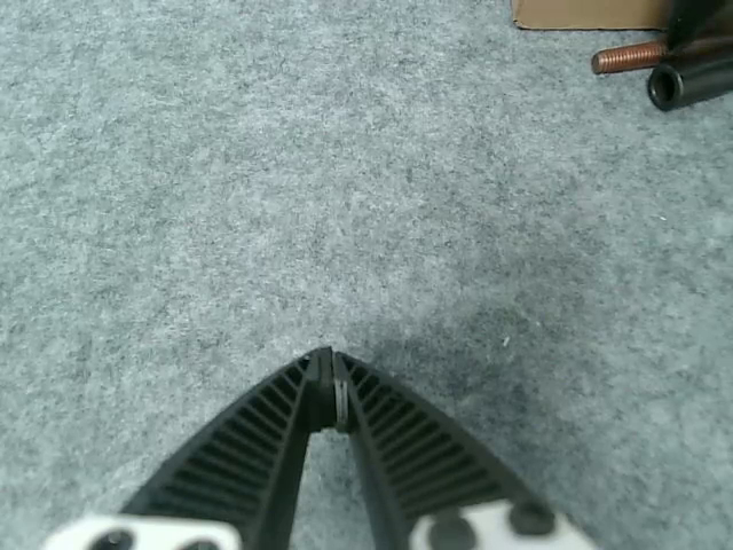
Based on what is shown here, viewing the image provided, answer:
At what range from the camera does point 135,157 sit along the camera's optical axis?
0.688 feet

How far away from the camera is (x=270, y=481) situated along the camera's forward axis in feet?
0.285

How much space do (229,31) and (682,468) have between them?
0.248m

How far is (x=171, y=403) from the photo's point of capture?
0.554 ft

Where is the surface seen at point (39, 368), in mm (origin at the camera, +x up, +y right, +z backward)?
(-31, -110, -175)

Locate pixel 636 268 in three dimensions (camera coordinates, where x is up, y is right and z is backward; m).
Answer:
(0.002, 0.097, -0.186)

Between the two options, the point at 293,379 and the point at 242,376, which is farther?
the point at 242,376

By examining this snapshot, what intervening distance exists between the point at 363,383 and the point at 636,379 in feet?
0.344

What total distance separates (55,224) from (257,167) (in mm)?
79

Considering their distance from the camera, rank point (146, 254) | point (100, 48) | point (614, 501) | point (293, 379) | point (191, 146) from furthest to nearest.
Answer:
point (100, 48), point (191, 146), point (146, 254), point (614, 501), point (293, 379)

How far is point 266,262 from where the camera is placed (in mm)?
190

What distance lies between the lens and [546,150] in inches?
8.22

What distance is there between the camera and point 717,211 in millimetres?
195

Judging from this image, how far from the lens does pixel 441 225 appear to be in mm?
195

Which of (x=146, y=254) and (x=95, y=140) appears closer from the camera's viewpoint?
(x=146, y=254)

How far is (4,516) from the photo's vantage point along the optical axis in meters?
0.155

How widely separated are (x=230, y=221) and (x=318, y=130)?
5.4 centimetres

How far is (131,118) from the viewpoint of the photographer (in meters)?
0.219

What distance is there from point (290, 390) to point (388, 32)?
18.7 centimetres

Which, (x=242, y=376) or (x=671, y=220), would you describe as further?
(x=671, y=220)

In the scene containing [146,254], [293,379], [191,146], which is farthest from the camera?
[191,146]

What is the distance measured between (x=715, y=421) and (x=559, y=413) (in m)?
0.049

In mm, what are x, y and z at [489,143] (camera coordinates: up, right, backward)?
(53, 51, -211)
